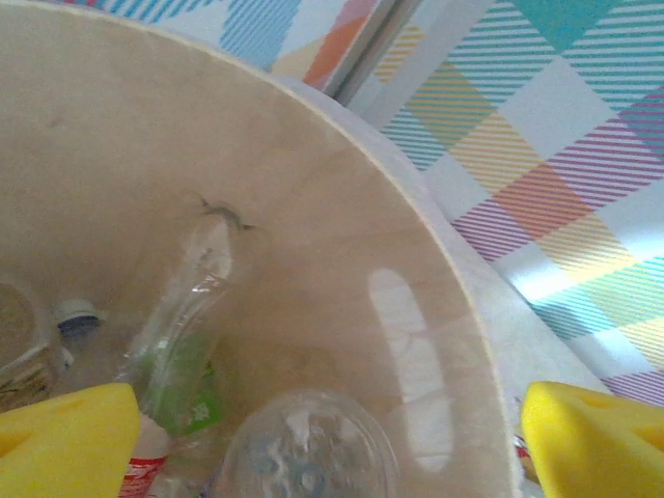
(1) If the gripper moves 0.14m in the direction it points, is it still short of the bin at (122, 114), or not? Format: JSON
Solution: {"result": false}
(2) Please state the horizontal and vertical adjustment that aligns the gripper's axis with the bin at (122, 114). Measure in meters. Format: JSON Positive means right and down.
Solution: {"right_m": -0.082, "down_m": -0.050}
